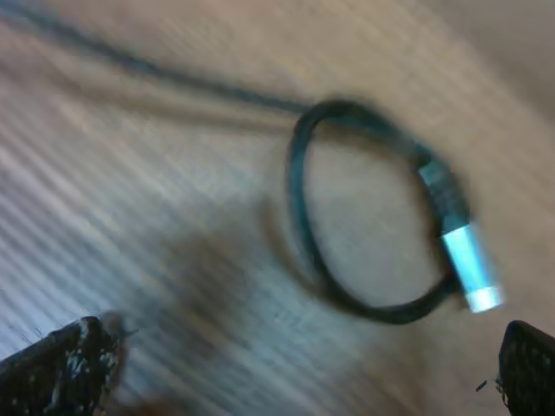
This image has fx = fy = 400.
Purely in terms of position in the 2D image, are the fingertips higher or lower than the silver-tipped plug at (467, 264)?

The fingertips are lower in the 2D image.

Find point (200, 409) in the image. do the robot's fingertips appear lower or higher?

The robot's fingertips are higher in the image.

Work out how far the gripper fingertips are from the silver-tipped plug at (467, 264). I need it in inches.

2.6 inches from the fingertips.

